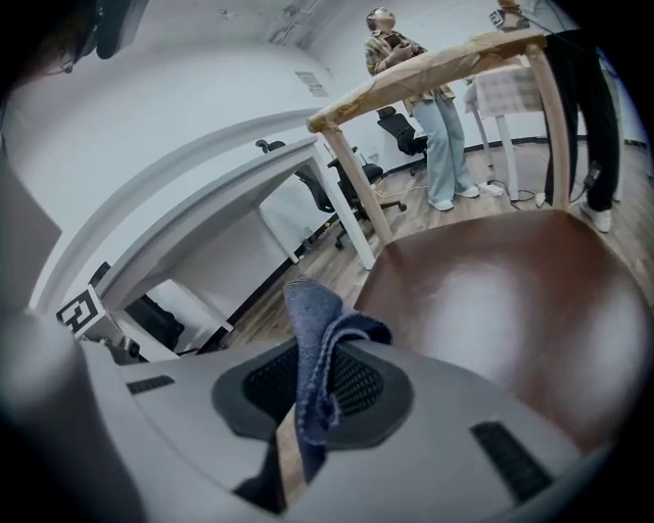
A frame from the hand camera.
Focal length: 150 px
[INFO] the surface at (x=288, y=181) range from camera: 158.1 cm
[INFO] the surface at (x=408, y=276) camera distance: 19.8 cm
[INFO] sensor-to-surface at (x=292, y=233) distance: 165.0 cm
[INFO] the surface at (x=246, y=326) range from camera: 115.2 cm
